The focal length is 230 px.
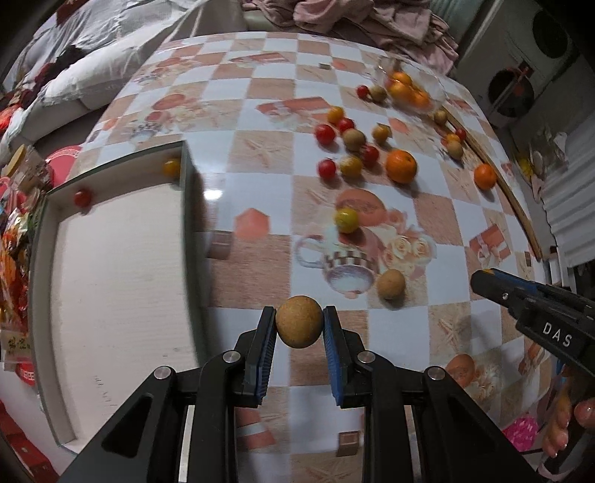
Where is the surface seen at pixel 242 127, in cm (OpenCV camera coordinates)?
(-6.3, -13.1, 23.6)

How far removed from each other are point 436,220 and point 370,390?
0.715 feet

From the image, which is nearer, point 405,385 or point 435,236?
point 405,385

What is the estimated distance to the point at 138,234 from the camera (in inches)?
6.95

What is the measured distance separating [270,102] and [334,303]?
9.80 inches

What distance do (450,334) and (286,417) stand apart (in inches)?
6.77

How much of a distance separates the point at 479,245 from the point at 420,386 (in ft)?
0.81

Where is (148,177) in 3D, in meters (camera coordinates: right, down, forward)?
(-0.155, -0.068, 0.199)

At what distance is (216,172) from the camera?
0.694ft

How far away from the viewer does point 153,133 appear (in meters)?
0.23

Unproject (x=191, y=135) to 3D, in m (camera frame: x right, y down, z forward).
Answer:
(-0.122, -0.123, 0.227)

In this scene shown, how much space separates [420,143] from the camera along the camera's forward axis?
26.5cm

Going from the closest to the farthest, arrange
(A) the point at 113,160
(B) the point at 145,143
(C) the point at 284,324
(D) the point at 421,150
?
(C) the point at 284,324 → (A) the point at 113,160 → (B) the point at 145,143 → (D) the point at 421,150

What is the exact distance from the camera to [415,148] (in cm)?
25.9

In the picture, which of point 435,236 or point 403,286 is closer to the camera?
point 403,286

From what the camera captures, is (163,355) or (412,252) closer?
(163,355)

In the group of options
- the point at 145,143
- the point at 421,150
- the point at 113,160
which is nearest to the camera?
the point at 113,160

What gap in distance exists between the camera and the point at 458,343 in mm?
176

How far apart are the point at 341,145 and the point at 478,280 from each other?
0.20 meters

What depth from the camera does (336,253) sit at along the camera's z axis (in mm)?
195

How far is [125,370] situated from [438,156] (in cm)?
42.8

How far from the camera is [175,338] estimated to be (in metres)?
0.15

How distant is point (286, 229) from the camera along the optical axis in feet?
0.65
